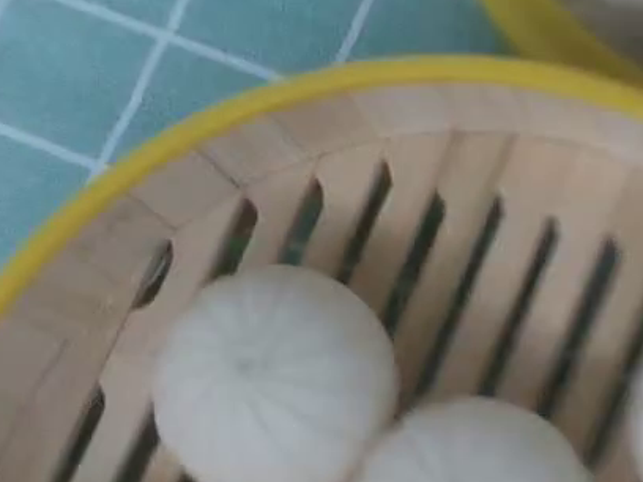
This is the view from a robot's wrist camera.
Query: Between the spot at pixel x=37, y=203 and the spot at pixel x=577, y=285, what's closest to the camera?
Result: the spot at pixel x=577, y=285
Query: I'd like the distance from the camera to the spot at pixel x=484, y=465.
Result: approximately 28.3 centimeters
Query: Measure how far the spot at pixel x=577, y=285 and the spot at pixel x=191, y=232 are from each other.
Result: approximately 9.2 centimeters
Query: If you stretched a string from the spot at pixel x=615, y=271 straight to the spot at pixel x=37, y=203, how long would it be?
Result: approximately 16.3 centimeters
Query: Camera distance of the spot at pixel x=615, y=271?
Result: approximately 31.8 centimeters
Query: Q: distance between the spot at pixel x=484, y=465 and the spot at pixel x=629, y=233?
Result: approximately 6.9 centimeters
